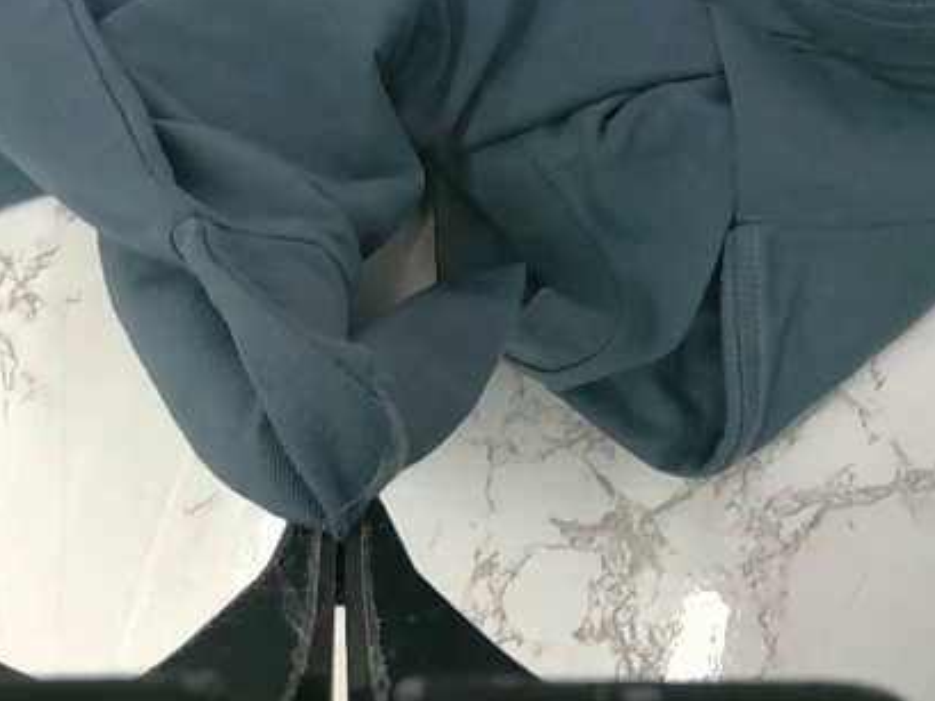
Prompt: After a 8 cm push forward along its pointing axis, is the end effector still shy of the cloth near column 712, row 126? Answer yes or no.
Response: yes

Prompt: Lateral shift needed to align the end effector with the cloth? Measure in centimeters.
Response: right: 9.9 cm

